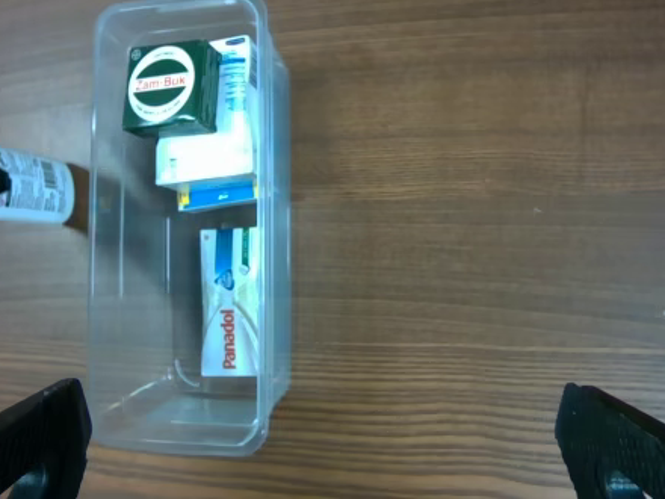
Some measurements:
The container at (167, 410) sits 15.3 in from the camera.
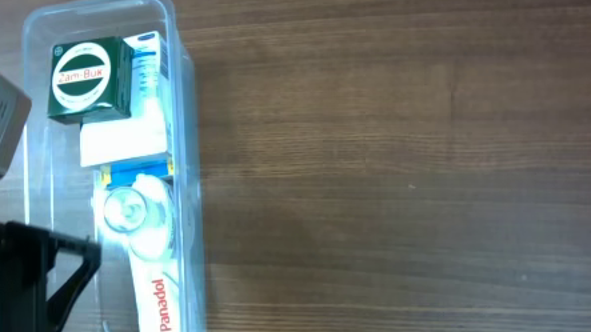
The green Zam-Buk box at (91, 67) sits 13.5 in from the camera.
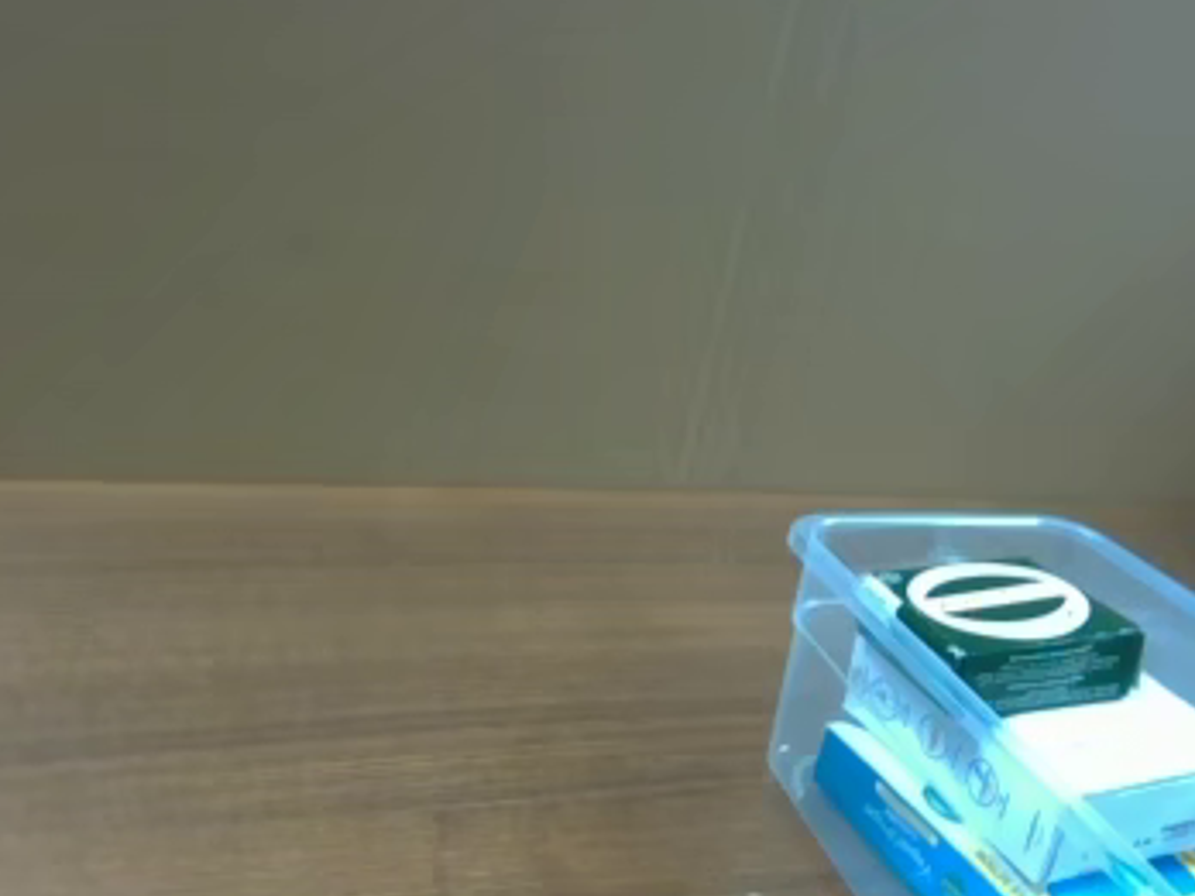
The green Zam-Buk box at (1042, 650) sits 13.4 in from the camera.
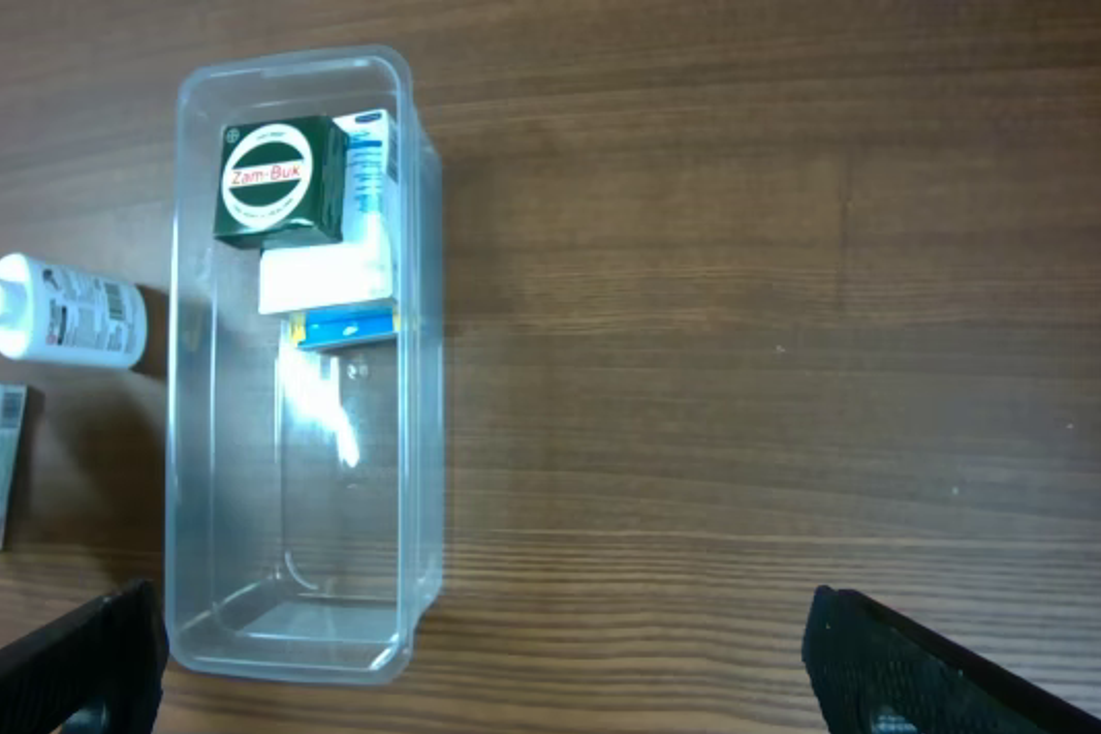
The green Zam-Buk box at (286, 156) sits 13.5 in from the camera.
